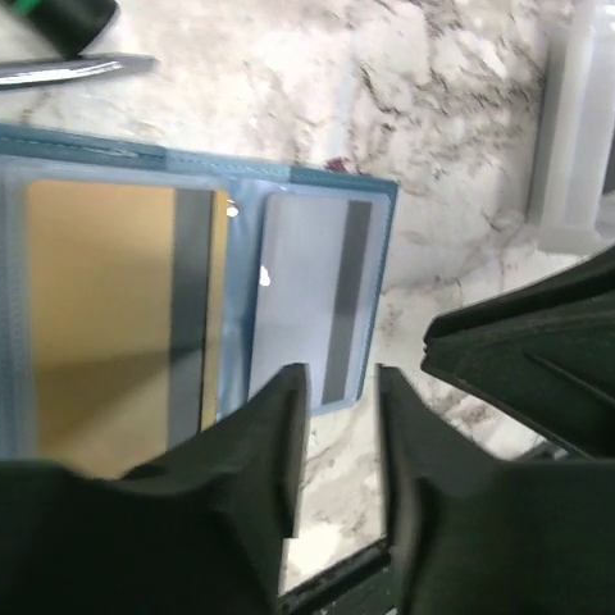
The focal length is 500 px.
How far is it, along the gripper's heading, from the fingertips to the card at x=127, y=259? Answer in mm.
About 14 mm.
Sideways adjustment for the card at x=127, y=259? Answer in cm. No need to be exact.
Best guess: 6 cm to the left.
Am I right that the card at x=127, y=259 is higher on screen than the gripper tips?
Yes.
